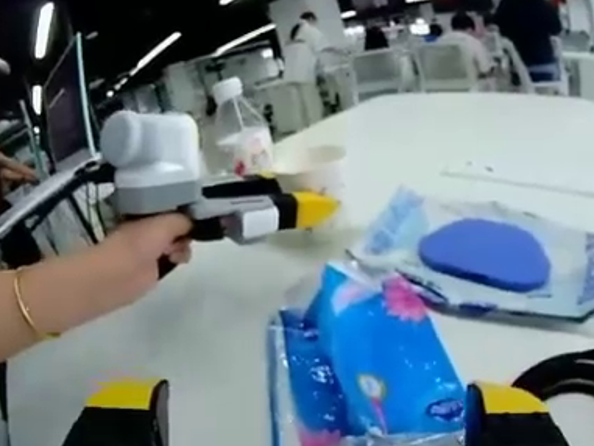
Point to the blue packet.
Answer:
(360, 367)

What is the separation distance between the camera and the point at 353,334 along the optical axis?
7.34 inches

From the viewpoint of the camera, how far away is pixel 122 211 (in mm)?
214

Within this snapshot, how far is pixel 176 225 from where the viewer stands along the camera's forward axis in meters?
0.23

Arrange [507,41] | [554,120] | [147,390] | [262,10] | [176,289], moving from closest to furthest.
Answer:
1. [147,390]
2. [176,289]
3. [554,120]
4. [507,41]
5. [262,10]

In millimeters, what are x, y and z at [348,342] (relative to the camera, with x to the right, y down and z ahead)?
(29, 69, 180)

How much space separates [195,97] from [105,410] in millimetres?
5798

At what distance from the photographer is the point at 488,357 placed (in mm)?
160

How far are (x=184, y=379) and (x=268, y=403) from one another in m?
0.07

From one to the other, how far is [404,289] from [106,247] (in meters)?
0.21

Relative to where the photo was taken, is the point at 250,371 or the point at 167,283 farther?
the point at 167,283

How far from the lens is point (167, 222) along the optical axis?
0.23 m

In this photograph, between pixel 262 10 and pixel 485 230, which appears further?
pixel 262 10

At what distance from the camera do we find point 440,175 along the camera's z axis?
1.269ft

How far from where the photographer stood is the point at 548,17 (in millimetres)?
1423

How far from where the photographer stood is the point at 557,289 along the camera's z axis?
0.558ft

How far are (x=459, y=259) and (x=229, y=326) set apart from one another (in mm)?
188

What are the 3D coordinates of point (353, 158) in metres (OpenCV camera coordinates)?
(0.091, -0.106, 0.524)
